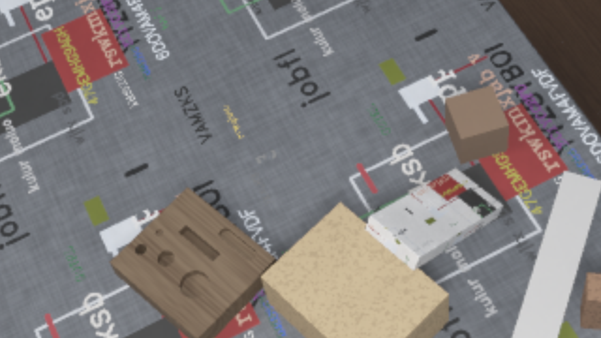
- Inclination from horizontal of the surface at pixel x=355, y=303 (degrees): 0 deg
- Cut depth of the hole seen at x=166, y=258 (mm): 9 mm
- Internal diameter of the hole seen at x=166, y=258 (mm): 15 mm
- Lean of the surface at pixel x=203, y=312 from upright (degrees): 89 deg
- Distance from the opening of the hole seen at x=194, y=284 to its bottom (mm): 8 mm
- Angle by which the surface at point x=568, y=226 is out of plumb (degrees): 90 deg
